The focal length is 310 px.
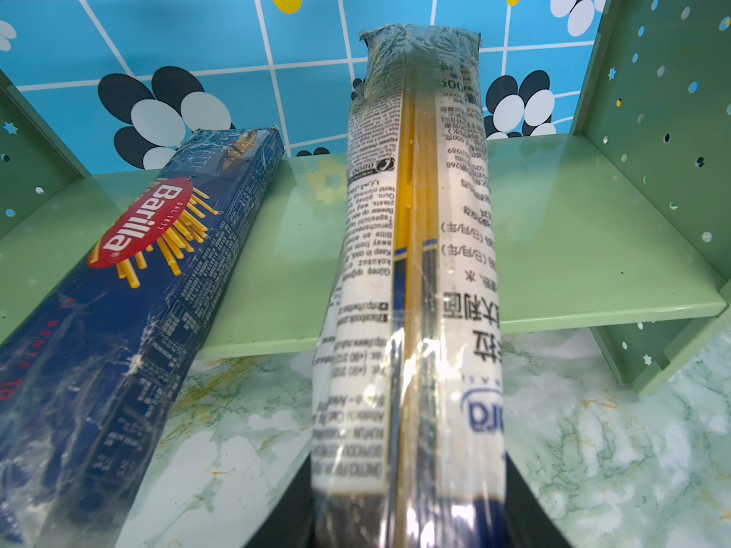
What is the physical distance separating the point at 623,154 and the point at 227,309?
31.2 centimetres

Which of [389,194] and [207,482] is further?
[207,482]

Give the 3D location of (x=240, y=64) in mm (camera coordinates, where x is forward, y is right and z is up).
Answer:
(385, -151, 241)

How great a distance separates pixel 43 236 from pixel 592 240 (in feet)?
1.353

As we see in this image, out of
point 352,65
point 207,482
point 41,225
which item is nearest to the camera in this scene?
point 207,482

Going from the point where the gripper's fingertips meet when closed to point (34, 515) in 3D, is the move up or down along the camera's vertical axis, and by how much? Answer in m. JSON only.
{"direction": "down", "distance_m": 0.021}

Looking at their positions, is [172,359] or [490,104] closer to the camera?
[172,359]

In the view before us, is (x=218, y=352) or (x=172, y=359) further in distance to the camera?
(x=218, y=352)

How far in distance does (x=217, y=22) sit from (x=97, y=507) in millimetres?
421

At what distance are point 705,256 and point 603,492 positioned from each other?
0.534 ft

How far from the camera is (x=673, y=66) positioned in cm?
17.2

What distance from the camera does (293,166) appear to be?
30.0cm

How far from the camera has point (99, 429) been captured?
123mm

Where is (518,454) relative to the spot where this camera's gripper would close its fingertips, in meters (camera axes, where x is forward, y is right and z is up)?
(0.130, 0.105, -0.082)

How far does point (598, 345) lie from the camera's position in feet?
0.877

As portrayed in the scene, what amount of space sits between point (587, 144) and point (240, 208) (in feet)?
0.993

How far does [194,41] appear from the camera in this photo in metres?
0.364

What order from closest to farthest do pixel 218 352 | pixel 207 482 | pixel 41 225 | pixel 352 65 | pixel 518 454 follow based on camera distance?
pixel 218 352 → pixel 518 454 → pixel 207 482 → pixel 41 225 → pixel 352 65

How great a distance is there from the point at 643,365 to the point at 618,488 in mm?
87

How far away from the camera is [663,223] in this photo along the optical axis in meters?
0.185

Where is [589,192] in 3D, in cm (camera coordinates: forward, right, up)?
(21.6, 17.3, 5.9)

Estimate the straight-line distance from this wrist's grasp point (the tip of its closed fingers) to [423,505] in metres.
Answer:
0.044

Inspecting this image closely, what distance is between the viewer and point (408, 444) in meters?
0.057

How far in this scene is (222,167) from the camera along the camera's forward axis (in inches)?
9.43

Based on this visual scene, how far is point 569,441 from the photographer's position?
0.226 m

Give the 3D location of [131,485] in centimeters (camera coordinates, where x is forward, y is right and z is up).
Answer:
(13.1, -8.7, -7.4)

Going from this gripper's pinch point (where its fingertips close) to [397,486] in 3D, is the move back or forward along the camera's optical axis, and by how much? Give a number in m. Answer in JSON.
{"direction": "back", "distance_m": 0.042}
